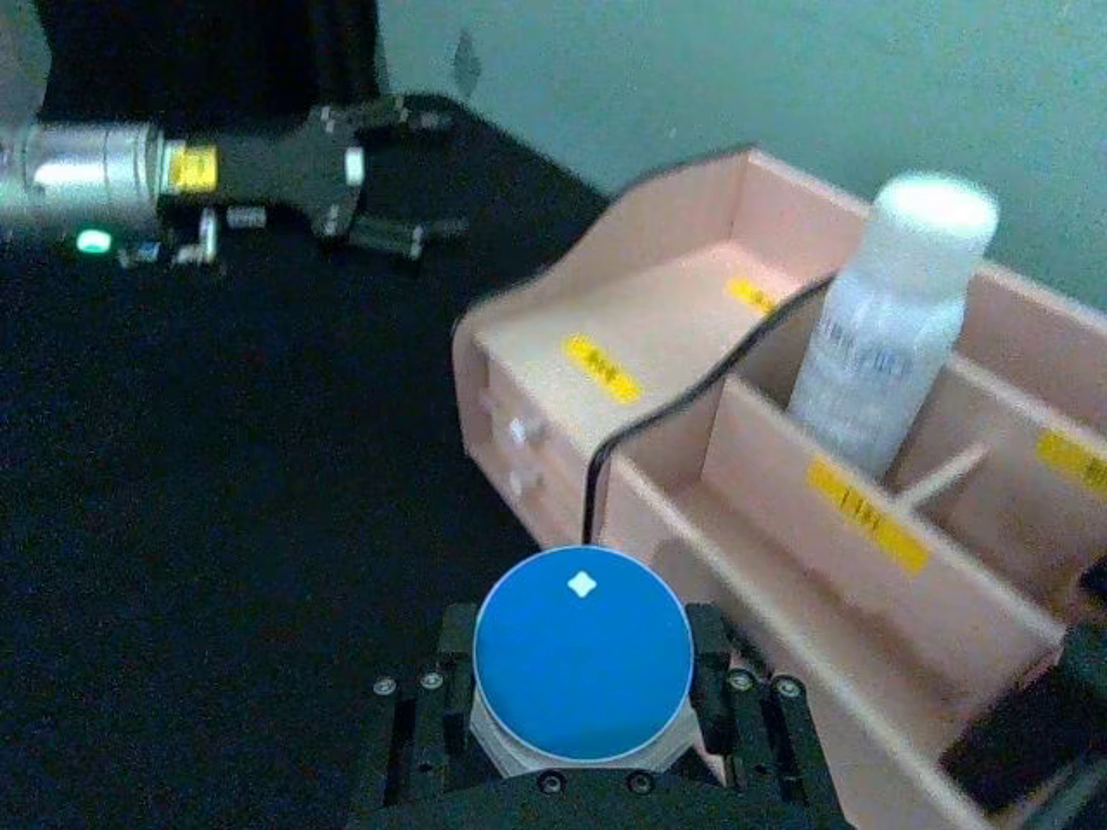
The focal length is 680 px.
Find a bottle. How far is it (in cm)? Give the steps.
Position in the image: (893, 310)
Edge pixels: (825, 444), (962, 180)
Size in pixels = √((962 − 825)² + (444 − 180)²) = 297 px
Real size ≈ 9.8 cm
Distance = focal length × real size ÷ size in pixels = 680 × 9.8 ÷ 297 = 22.4 cm
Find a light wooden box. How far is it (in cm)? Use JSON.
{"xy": [912, 592], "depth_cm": 23.1}
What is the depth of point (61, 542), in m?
0.34
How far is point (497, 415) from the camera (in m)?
0.35
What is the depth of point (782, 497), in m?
0.27
